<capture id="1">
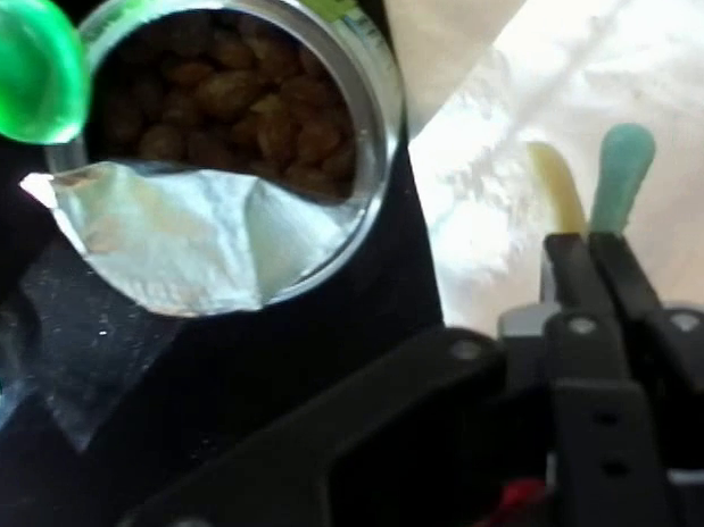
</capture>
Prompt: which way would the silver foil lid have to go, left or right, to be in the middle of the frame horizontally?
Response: Right.

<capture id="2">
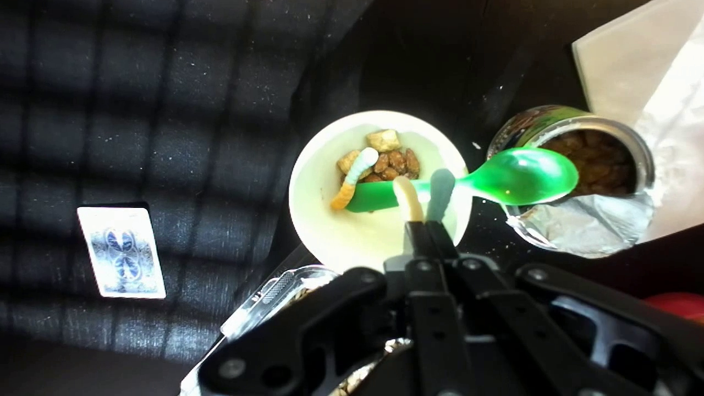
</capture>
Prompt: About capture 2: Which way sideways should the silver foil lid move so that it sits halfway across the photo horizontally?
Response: Left.

